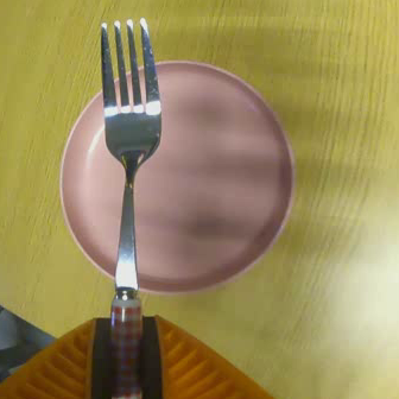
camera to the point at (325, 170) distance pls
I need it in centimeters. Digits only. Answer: 29.2
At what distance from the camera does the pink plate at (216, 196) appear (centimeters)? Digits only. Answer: 31.8
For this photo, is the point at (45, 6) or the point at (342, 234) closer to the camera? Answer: point at (342, 234)
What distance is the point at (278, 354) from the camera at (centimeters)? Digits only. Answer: 30.0
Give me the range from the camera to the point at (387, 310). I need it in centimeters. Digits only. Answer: 27.1
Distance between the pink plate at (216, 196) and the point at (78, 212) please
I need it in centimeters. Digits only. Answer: 12.6
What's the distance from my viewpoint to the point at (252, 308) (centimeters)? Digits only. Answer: 31.0
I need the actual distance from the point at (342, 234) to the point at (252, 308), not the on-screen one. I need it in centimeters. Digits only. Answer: 9.9
